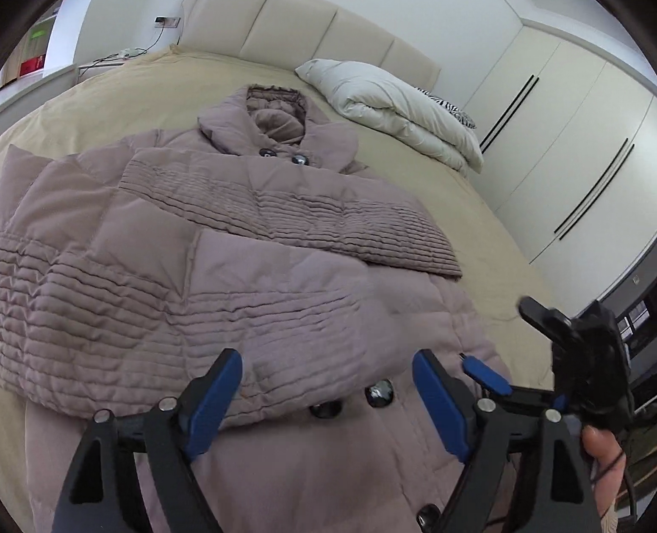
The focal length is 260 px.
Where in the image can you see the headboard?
(326, 35)

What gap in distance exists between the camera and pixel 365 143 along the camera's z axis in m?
0.689

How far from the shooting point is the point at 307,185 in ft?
0.876

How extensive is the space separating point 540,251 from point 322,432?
178.8cm

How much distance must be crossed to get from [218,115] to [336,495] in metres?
0.414

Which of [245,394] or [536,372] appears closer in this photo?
[245,394]

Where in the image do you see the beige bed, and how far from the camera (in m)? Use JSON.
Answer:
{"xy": [475, 225], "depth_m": 0.668}

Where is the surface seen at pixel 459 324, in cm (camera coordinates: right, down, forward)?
(15.3, 6.6, 26.9)

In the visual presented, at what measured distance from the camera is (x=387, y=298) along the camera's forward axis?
0.778 ft

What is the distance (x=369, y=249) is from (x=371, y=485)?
201 millimetres

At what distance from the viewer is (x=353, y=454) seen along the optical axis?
0.402ft

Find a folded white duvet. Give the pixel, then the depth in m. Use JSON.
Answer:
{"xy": [394, 103], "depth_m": 0.816}

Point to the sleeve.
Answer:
(165, 293)

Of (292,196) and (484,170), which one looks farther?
(484,170)

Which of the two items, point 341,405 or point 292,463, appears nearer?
point 292,463

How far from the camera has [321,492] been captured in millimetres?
97

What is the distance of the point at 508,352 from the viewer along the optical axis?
31.7 cm

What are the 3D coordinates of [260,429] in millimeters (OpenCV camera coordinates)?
(-35, 84, 112)

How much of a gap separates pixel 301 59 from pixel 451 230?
56.24 inches

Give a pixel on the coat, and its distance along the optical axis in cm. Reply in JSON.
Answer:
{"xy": [284, 225], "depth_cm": 21.9}

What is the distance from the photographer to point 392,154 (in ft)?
2.430

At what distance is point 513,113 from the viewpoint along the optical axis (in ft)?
4.455
